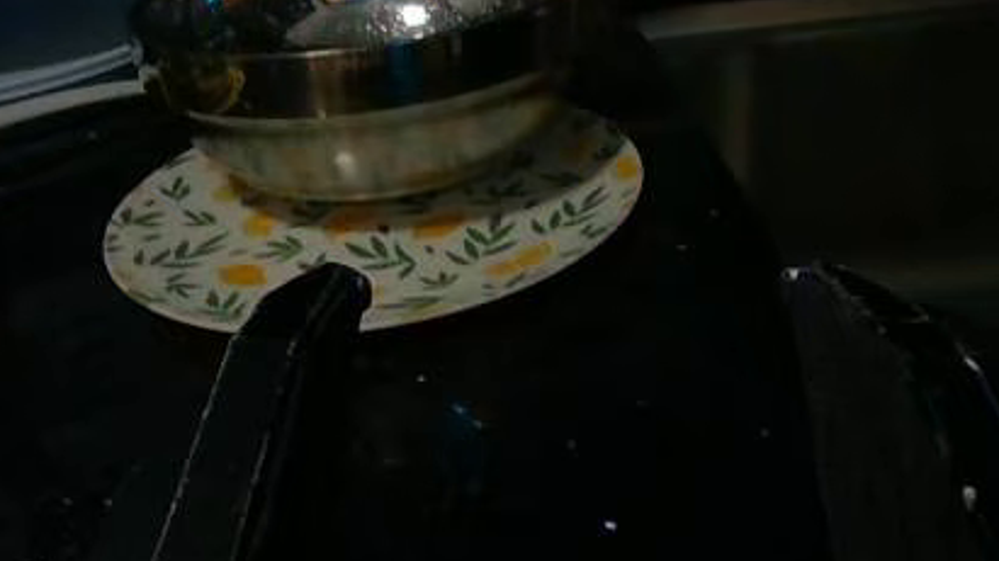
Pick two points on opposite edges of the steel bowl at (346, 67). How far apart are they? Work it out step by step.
Physical size ≈ 14.6 cm
Opposite edges: (153, 95), (574, 35)
Apparent size = √((574 − 153)² + (95 − 35)²) = 425 px
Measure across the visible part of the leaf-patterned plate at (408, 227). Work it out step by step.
Physical size ≈ 18.1 cm
Opposite edges: (106, 258), (633, 204)
Apparent size = √((633 − 106)² + (258 − 204)²) = 530 px
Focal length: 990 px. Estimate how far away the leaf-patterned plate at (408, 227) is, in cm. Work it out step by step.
Distance = focal length × physical size / apparent size = 990 × 18.1 / 530 = 33.8 cm
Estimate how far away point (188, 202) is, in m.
0.38
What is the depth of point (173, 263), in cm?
33.9
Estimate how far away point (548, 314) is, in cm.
29.7
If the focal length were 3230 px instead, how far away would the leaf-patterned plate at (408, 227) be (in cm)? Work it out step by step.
Distance = focal length × physical size / apparent size = 3230 × 18.1 / 530 = 110.3 cm
